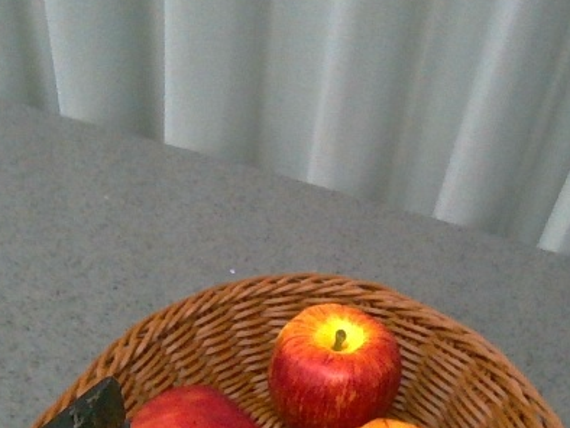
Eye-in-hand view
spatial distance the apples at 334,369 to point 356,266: 220mm
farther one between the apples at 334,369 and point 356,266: point 356,266
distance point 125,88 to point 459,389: 503mm
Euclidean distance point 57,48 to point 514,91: 464mm
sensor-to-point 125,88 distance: 664mm
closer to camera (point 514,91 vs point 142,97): point 514,91
